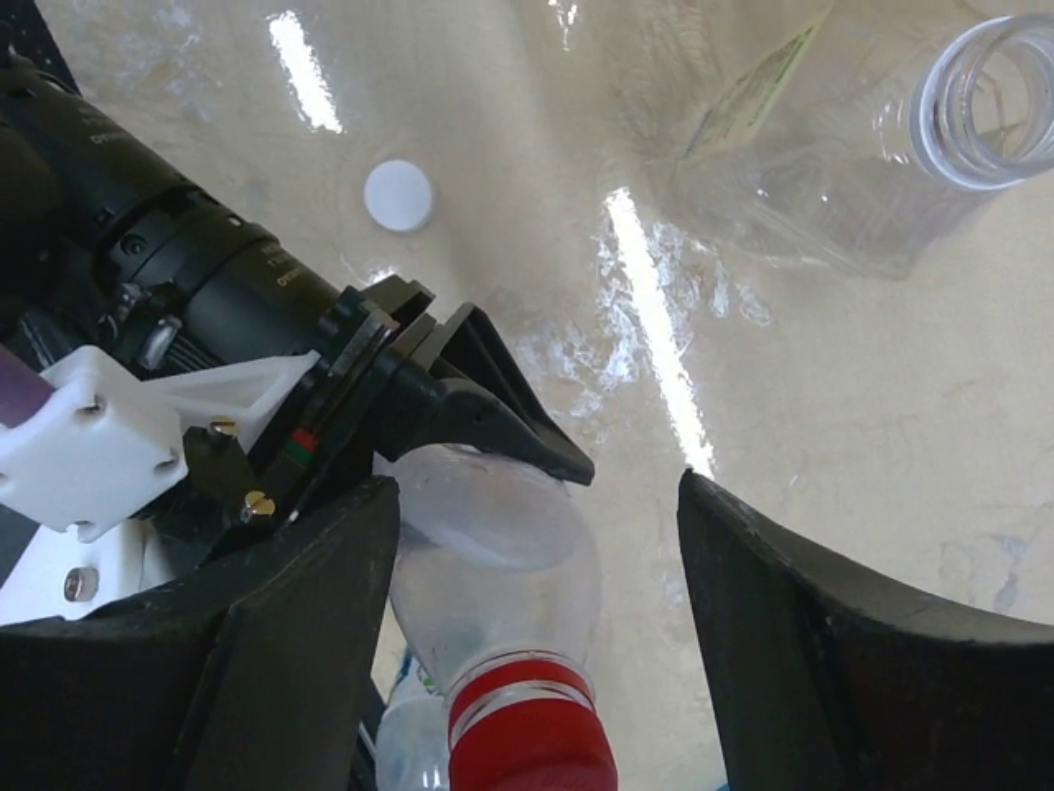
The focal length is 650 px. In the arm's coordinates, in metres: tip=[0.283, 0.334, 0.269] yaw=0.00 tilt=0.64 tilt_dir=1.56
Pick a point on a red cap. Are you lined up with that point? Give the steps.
Red cap: pixel (544, 742)
Going straight down, the gripper lands at: (534, 402)
Offset right in the image ≈ 0.002 m
Offset up in the image ≈ -0.034 m
Image right, in the arm's axes = (cos(yaw), sin(yaw)) = (cos(0.00), sin(0.00)) = (1.000, 0.000)
Image up, in the arm's axes = (-sin(yaw), cos(yaw)) = (0.000, 1.000)
Move = offset right × image right + offset up × image up = 0.002 × (1.000, 0.000) + (-0.034) × (0.000, 1.000) = (0.002, -0.034) m
Goal = tip + move = (0.283, 0.334) + (0.002, -0.034) = (0.285, 0.300) m
Distance to move = √(0.002² + (-0.034)²) = 0.034 m
Lined up (within 0.02 m)? 0.034 ≥ 0.02, so no
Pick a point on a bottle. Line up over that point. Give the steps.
Bottle: pixel (496, 577)
Going straight down, the gripper lands at: (534, 402)
Offset right in the image ≈ -0.009 m
Offset up in the image ≈ -0.026 m
Image right, in the arm's axes = (cos(yaw), sin(yaw)) = (cos(0.00), sin(0.00)) = (1.000, 0.000)
Image up, in the arm's axes = (-sin(yaw), cos(yaw)) = (0.000, 1.000)
Move = offset right × image right + offset up × image up = -0.009 × (1.000, 0.000) + (-0.026) × (0.000, 1.000) = (-0.009, -0.026) m
Goal = tip + move = (0.283, 0.334) + (-0.009, -0.026) = (0.274, 0.308) m
Distance to move = √((-0.009)² + (-0.026)²) = 0.028 m
Lined up to begin with (within 0.02 m)? 0.028 ≥ 0.02, so no
